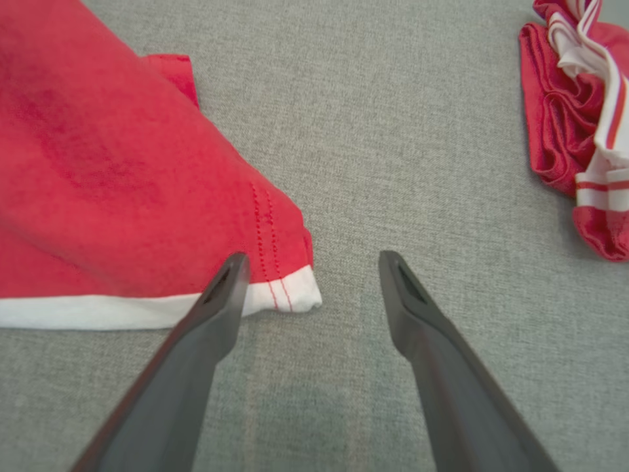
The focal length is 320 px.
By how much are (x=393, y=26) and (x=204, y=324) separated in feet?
0.67

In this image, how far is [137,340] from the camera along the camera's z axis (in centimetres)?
11.8

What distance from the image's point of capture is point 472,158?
166mm

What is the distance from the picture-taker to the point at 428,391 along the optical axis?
72 mm

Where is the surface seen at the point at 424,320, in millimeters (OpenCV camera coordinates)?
(27, 21, 80)

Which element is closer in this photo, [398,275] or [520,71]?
[398,275]

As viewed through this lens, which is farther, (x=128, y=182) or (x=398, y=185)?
(x=398, y=185)

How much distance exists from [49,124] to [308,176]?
3.83 inches

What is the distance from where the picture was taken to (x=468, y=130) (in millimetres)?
173

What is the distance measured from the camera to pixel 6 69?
96mm

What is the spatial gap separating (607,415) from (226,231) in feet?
0.57

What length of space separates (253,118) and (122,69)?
0.06m

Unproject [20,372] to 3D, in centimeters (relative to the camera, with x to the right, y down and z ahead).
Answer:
(-10.7, 5.0, 11.0)

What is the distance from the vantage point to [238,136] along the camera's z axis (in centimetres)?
15.0

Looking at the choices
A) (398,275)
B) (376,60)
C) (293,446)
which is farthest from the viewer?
(376,60)

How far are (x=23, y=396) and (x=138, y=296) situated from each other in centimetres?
5.7

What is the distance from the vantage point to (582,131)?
0.17 m

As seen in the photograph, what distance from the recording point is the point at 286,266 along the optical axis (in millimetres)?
117

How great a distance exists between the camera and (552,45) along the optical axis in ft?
0.65

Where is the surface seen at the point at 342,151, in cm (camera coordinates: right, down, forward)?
(1.3, -4.0, 15.6)

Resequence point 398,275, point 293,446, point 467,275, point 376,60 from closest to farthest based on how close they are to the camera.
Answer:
point 398,275 < point 293,446 < point 467,275 < point 376,60

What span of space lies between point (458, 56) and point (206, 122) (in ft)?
0.53

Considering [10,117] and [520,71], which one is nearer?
[10,117]
